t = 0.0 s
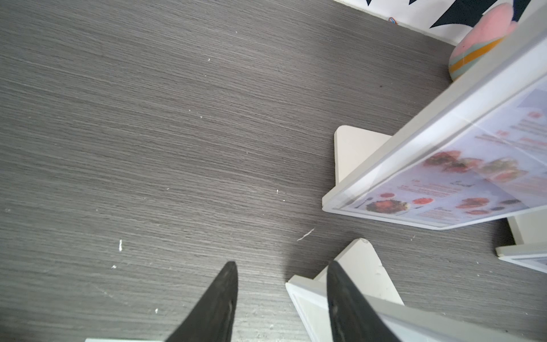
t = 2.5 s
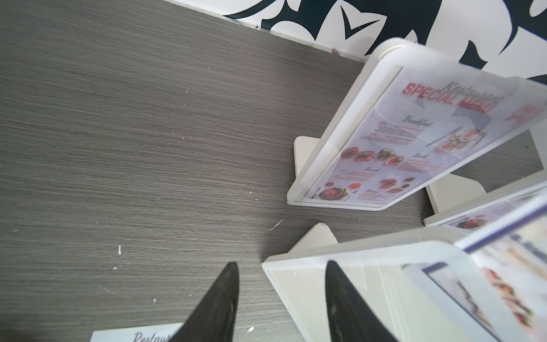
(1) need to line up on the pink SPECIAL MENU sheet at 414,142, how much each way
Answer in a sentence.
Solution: In the plane normal to the approach direction, the tool must move to align with the pink SPECIAL MENU sheet at 414,142 by 5 inches right and 1 inch up.
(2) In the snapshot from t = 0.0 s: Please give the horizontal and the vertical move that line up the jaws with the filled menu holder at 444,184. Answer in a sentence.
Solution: To line the gripper up with the filled menu holder at 444,184, it should move 5 inches right and 0 inches up.
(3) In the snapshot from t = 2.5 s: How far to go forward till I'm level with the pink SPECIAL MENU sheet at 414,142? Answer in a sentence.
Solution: Along the tool axis, the pink SPECIAL MENU sheet at 414,142 sits beyond the tool tip by 4 inches.
